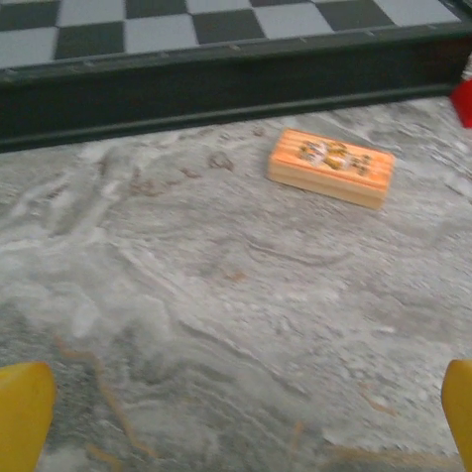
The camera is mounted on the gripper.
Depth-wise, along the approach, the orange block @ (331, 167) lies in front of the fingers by 4.9 in.
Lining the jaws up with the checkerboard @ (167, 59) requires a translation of 1.7 in to the left and 2.7 in up.
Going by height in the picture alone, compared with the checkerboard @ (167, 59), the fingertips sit lower.
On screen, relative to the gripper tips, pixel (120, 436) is lower.
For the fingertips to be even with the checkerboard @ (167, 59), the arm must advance 6.3 in.
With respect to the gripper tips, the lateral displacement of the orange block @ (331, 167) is 1.7 in to the right.
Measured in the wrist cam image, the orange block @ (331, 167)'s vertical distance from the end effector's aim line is 0.8 in up.
